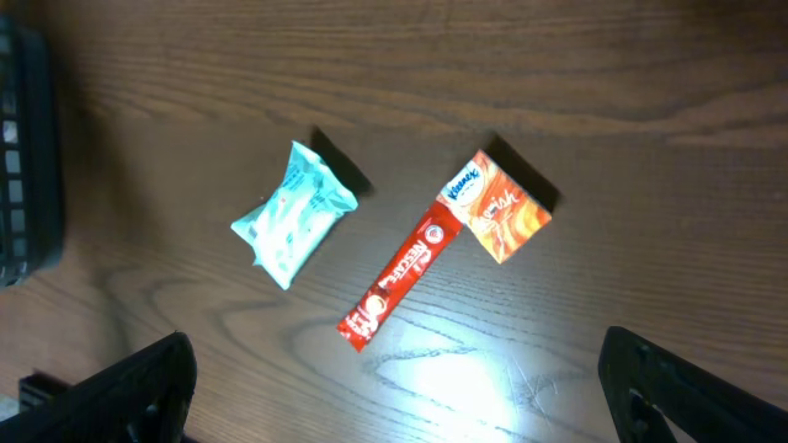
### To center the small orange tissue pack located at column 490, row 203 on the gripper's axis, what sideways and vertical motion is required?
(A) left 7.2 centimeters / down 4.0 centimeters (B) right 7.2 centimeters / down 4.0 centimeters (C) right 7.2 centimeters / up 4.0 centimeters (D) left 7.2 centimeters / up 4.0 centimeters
(B)

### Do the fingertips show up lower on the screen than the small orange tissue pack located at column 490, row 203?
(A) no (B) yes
(B)

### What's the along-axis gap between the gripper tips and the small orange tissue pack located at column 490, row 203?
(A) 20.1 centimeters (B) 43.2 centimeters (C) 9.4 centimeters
(A)

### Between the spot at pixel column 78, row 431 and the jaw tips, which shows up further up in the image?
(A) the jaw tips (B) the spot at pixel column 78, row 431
(A)

